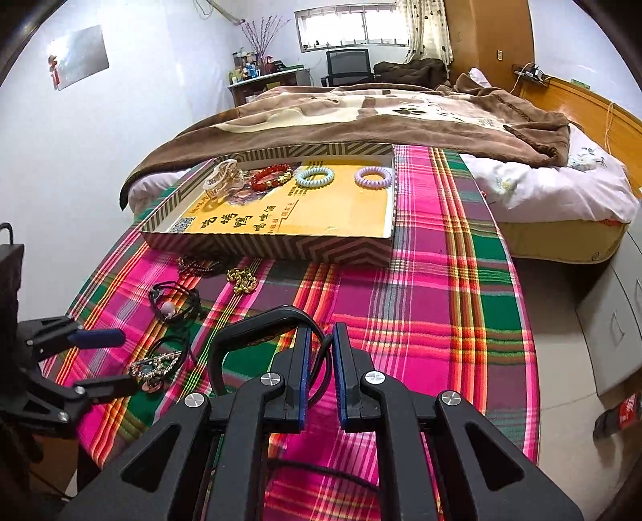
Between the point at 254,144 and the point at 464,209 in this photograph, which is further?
the point at 254,144

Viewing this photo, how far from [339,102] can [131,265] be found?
99.3 centimetres

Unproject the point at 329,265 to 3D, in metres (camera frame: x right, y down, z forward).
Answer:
(0.009, -0.003, 0.227)

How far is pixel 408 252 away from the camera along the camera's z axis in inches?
8.82

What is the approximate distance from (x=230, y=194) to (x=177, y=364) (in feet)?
0.882

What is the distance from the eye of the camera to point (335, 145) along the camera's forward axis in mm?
360

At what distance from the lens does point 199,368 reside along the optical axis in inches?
6.69

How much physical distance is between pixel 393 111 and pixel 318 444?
1.056 m

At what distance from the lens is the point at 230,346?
11.3 cm

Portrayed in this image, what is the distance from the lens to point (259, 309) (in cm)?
20.2

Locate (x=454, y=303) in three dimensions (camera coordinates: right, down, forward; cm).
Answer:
(11.0, 2.8, 17.8)

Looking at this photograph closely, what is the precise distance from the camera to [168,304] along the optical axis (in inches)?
8.09

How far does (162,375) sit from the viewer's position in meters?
0.159

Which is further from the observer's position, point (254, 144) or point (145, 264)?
point (254, 144)

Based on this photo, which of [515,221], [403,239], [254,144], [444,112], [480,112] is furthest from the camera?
[480,112]

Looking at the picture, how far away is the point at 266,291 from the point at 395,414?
172 millimetres

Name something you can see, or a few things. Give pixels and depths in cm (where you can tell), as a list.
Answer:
- red bead bracelet (272,176)
- clear clip (224,180)
- lilac coil band (373,176)
- black band (261,325)
- shallow striped box (280,247): 22.5 cm
- pale blue coil band (315,176)

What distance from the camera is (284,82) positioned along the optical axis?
1.929m
